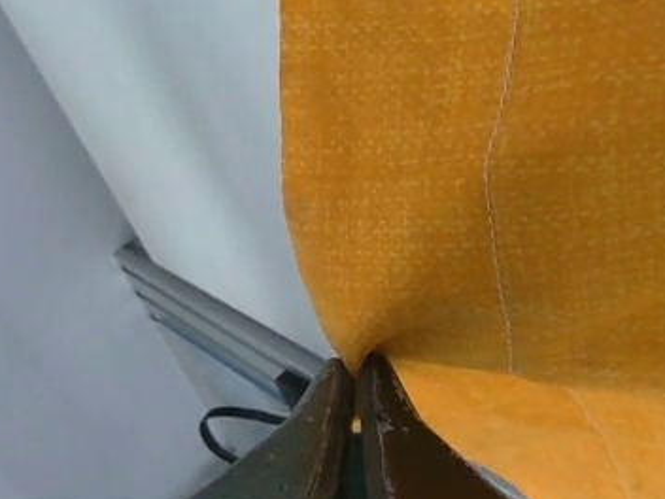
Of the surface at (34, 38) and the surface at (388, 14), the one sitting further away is the surface at (34, 38).
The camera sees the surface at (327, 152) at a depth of 15.0 cm.
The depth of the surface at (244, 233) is 38.5 cm.
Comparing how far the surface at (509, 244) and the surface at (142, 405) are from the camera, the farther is the surface at (142, 405).
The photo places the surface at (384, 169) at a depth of 14.7 cm.
